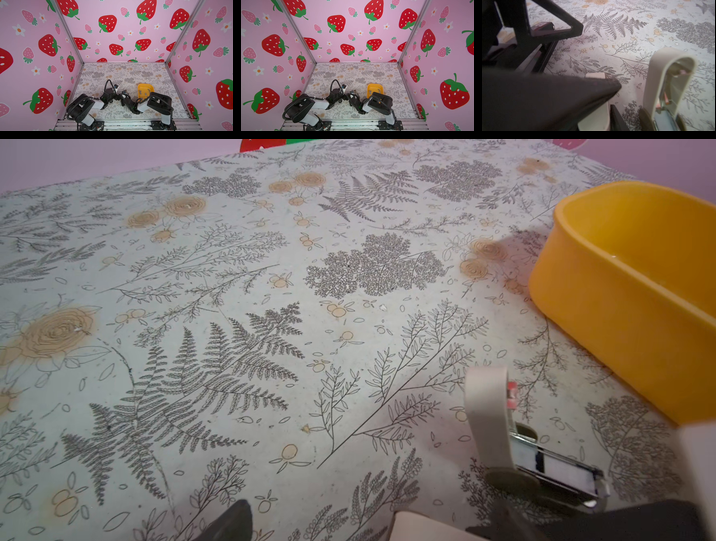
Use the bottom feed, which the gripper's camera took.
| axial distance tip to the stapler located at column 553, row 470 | 1.5 in |
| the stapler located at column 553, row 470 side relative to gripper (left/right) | Right |
